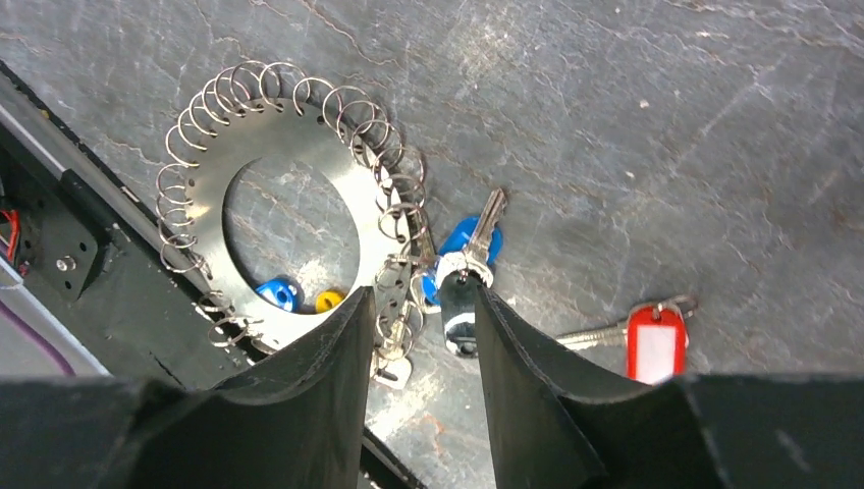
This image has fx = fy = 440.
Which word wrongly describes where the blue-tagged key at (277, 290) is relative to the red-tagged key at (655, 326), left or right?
right

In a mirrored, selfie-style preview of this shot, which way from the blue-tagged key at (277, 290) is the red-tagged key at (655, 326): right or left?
left

